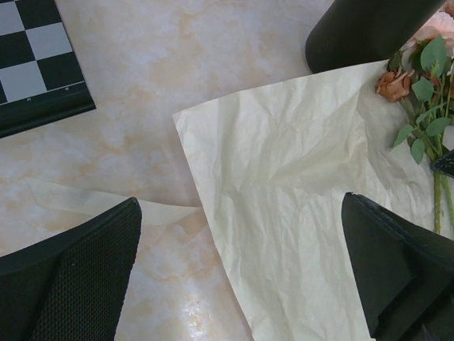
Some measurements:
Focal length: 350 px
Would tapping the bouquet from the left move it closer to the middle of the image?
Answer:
no
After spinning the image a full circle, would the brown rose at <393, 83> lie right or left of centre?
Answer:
right
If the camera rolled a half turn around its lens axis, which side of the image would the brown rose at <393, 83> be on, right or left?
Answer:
left
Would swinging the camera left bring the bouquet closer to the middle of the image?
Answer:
no
